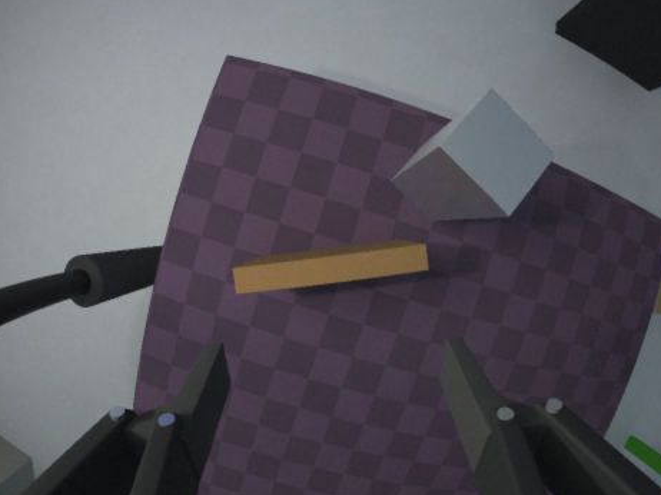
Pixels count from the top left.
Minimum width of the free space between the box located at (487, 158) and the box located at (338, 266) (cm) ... 5.5
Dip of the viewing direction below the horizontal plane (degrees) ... 87
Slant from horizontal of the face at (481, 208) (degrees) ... 90
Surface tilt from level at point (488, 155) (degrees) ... 0
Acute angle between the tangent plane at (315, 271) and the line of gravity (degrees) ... 90
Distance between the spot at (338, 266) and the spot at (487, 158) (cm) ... 19.1
